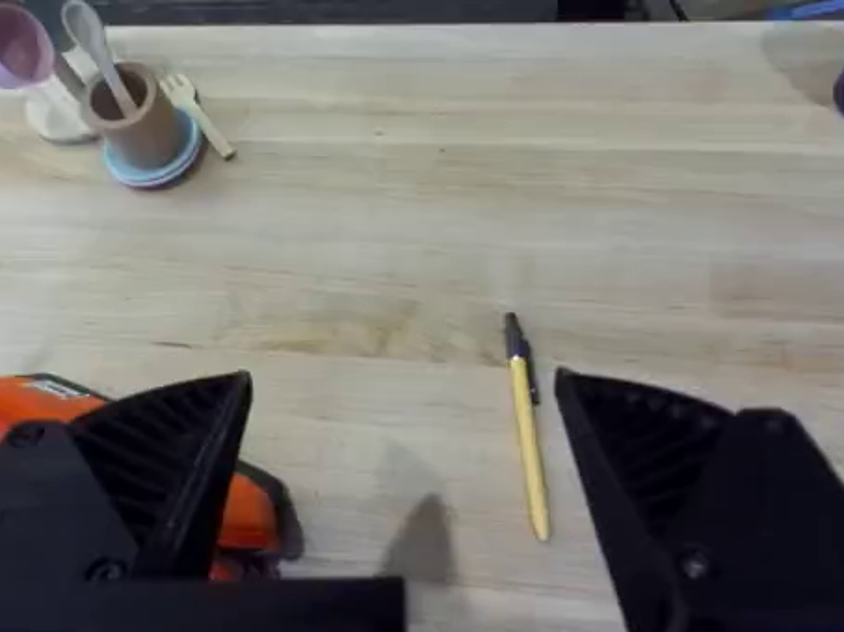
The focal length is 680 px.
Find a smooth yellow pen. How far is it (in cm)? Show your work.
Position in the image: (525, 393)
Edges: (515, 316), (543, 539)
Size in pixels = sqrt((543 - 515)^2 + (539 - 316)^2) = 225 px
Actual size ≈ 14.2 cm
Distance = focal length * actual size / size in pixels = 680 * 14.2 / 225 = 42.9 cm
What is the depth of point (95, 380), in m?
0.478
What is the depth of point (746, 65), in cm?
52.8
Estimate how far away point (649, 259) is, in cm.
46.7
